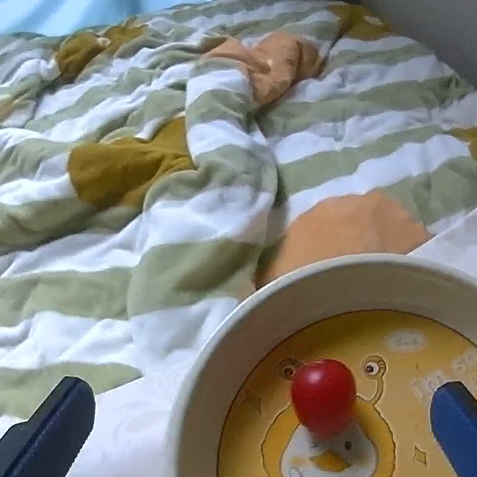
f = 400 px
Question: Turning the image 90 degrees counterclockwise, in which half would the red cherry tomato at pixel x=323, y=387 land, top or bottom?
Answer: Top.

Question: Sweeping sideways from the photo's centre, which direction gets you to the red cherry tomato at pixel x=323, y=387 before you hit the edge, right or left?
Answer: Right.

